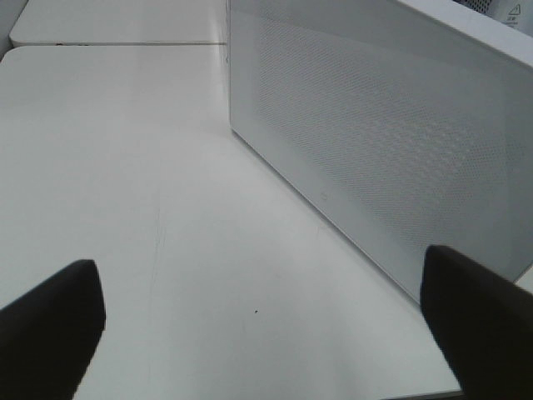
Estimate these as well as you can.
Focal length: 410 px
Q: Where do I need to move, side to side and up and down, to be pointing at the white microwave at (389,107)? Report lengths in centimetres. Tell me briefly.
A: Approximately 9.8 cm to the right and 1.4 cm up.
Q: how far till the fingertips are even with the white microwave at (389,107)
Report lengths in centimetres. Tell me briefly.
A: 21.1 cm along the approach axis.
